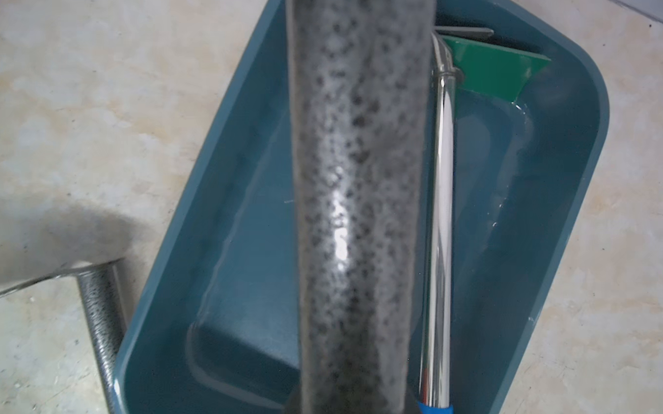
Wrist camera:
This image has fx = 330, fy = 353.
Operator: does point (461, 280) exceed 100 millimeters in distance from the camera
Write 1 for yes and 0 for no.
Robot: 1
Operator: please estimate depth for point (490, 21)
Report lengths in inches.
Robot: Close to 9.0 inches.
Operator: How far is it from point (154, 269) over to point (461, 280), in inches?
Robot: It comes to 9.5 inches.
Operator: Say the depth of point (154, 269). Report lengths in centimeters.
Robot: Depth: 20.7 centimeters.
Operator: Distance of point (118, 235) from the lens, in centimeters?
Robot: Looks like 27.9 centimeters.
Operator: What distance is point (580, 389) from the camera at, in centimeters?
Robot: Around 30.7 centimeters.
